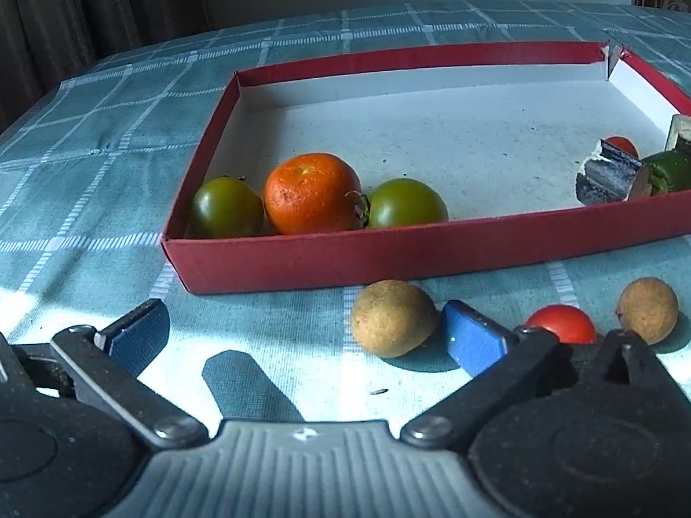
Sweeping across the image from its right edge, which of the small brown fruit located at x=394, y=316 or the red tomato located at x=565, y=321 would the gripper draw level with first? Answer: the red tomato
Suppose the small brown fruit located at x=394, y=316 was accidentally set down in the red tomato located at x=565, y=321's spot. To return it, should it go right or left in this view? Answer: left
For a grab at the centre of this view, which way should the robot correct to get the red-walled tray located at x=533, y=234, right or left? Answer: right
